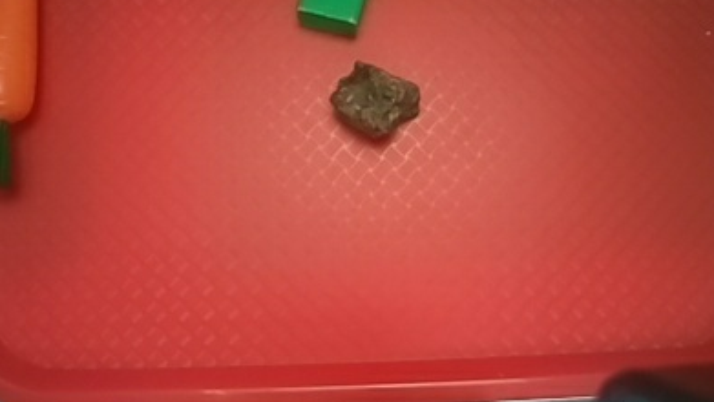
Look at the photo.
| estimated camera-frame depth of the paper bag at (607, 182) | not in frame |
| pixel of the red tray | (588, 275) |
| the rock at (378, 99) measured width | 36mm |
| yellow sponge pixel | no yellow sponge visible |
